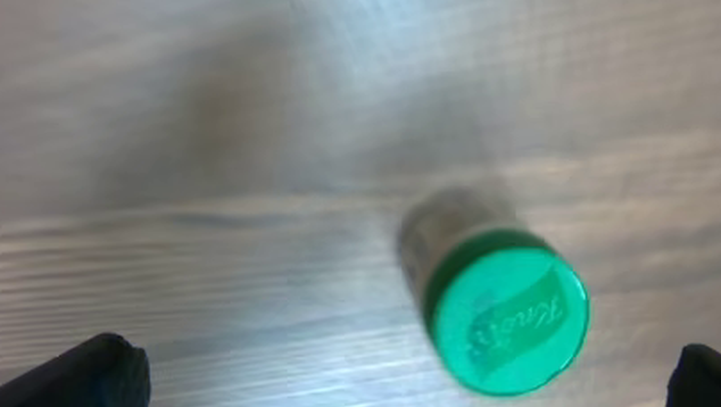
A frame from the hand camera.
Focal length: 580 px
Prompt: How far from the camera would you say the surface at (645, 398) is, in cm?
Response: About 34.4 cm.

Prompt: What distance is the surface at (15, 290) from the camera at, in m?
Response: Maybe 0.289 m.

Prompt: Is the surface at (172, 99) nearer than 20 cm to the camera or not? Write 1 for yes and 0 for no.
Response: 0

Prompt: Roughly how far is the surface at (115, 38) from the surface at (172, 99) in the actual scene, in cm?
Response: I'd say 3.5 cm.

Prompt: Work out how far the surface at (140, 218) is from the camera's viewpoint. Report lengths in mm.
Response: The camera is 285 mm from the surface at (140, 218).

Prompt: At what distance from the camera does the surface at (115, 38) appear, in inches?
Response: 10.3 in.

